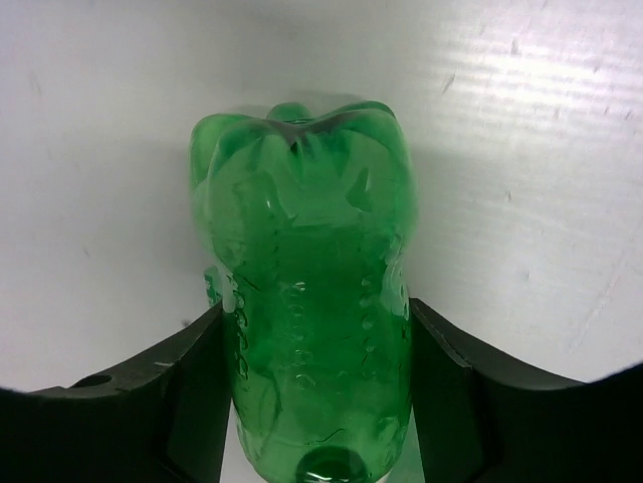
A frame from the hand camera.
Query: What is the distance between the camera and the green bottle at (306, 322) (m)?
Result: Somewhere near 0.097 metres.
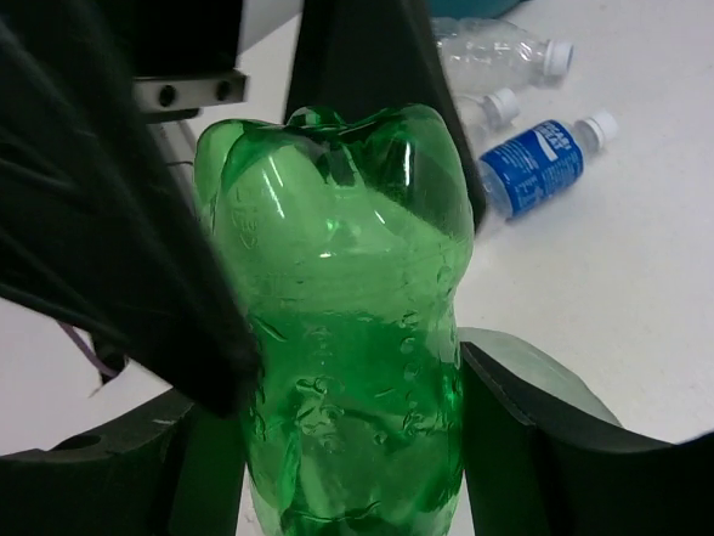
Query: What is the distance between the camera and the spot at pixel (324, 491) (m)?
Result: Somewhere near 0.097 metres.
